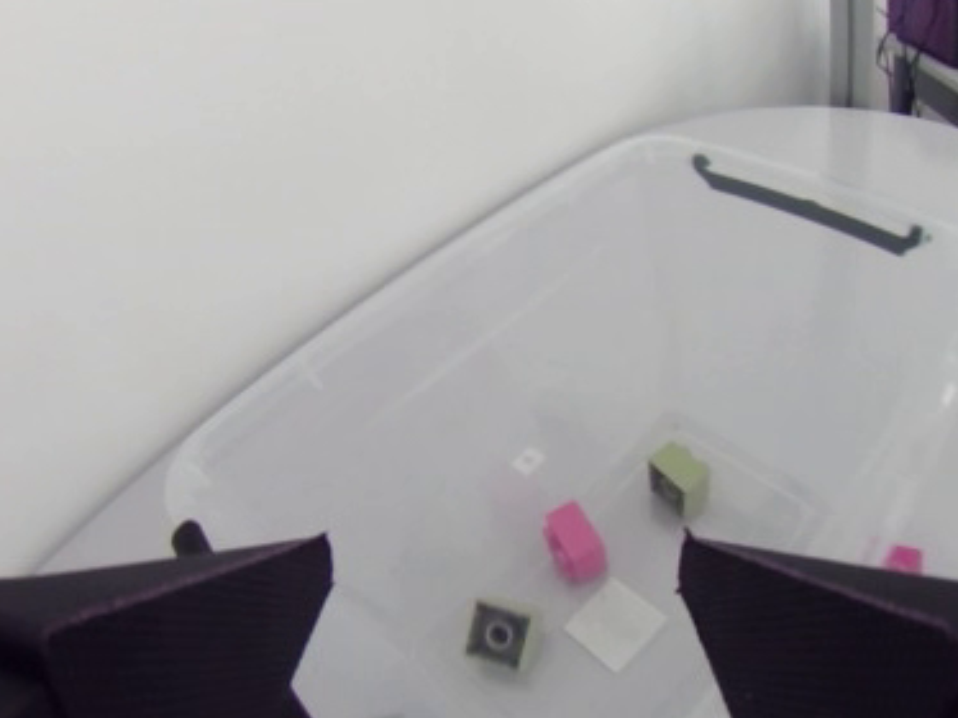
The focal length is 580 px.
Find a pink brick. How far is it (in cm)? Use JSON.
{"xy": [569, 537], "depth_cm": 29.2}
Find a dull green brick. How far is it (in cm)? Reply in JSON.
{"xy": [500, 634], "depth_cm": 27.7}
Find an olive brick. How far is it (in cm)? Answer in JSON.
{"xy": [677, 478], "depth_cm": 30.3}
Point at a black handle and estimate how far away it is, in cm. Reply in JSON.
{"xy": [803, 206], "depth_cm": 23.5}
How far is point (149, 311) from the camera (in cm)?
41.1
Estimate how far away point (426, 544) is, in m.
0.277
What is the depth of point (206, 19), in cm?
33.1
